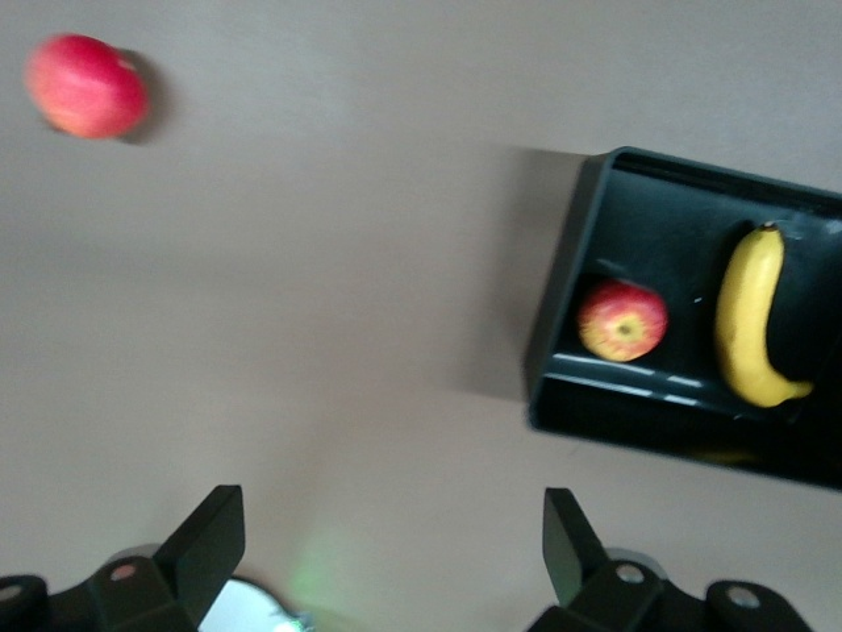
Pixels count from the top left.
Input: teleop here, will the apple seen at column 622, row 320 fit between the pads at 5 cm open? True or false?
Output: false
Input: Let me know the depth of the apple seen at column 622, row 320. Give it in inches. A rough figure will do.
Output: about 18 in
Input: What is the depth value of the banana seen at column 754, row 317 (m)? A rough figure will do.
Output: about 0.46 m
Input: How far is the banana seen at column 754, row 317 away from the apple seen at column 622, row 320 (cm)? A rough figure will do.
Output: about 13 cm
